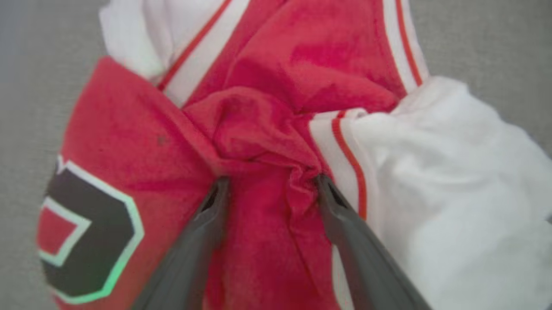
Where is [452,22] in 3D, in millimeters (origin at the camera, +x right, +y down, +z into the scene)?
(129, -93, 147)

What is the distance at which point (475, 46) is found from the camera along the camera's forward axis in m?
0.14

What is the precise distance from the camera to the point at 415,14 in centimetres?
14.7

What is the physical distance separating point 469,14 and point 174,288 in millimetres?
239

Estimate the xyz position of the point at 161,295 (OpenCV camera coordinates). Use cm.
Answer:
(-2.9, 3.7, 5.3)

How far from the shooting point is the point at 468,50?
14.2 centimetres

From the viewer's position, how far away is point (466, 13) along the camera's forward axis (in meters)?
0.15

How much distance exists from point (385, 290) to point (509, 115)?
15.7 centimetres

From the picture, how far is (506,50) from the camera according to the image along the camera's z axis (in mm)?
141

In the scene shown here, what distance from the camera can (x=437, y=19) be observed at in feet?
0.48

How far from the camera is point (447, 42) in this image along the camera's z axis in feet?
0.47

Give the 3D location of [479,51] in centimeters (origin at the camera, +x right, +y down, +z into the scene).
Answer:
(14.4, -6.9, 14.1)

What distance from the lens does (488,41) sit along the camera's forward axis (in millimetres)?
143

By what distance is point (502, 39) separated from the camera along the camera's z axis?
14.3 cm
